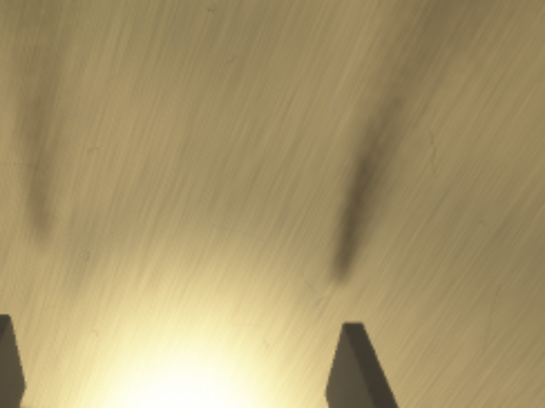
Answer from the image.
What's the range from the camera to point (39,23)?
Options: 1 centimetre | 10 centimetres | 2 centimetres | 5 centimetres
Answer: 10 centimetres
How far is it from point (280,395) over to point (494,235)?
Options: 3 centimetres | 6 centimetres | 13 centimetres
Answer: 6 centimetres
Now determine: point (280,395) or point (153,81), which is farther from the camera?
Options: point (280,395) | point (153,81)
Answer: point (280,395)
